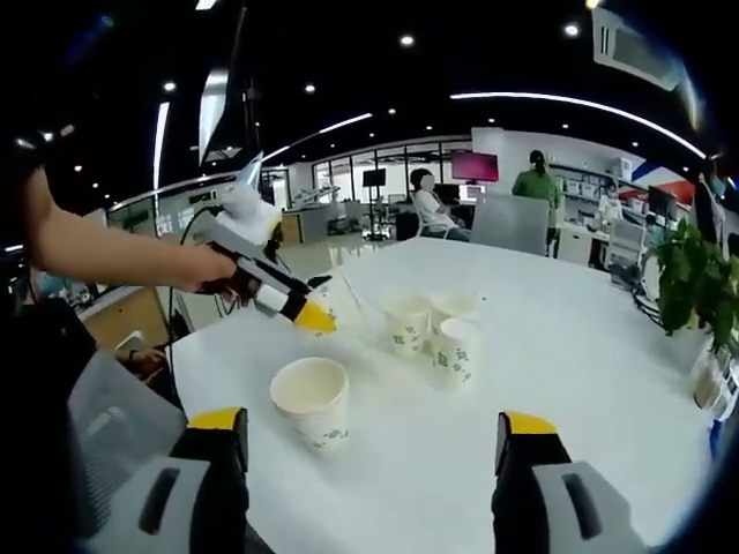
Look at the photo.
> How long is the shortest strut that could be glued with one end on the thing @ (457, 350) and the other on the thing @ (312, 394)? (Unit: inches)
5 inches
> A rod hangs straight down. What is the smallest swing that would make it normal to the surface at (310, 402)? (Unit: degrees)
10°
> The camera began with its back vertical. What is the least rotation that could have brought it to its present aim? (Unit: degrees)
20°
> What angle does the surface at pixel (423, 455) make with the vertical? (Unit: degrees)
90°
